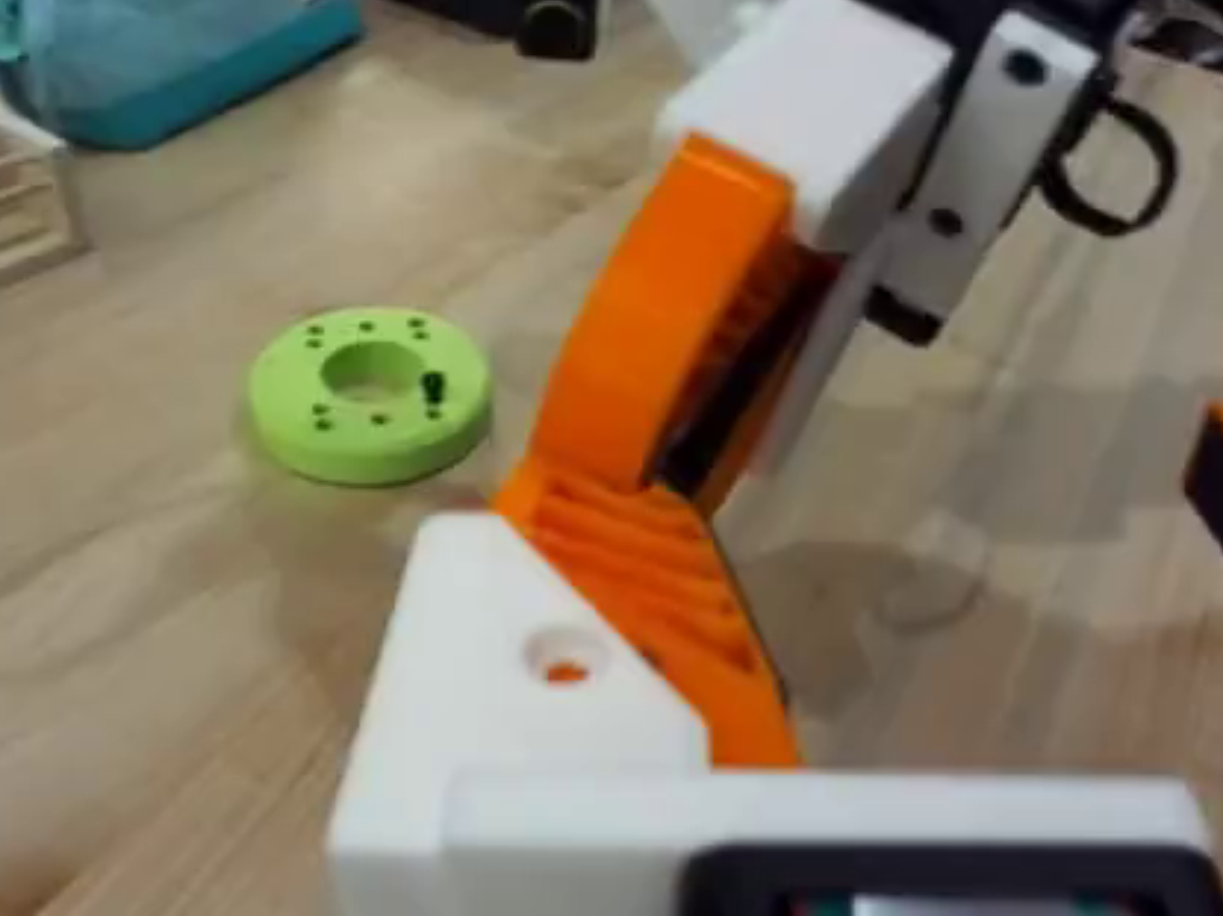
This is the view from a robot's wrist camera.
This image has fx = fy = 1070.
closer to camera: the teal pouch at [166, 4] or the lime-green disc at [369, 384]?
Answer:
Between the teal pouch at [166, 4] and the lime-green disc at [369, 384], the lens is nearest to the lime-green disc.
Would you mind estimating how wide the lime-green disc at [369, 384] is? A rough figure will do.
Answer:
The lime-green disc at [369, 384] measures 84 mm across.
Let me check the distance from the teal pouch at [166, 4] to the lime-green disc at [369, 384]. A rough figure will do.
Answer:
The lime-green disc at [369, 384] lies at a distance from the teal pouch at [166, 4] of about 275 mm.
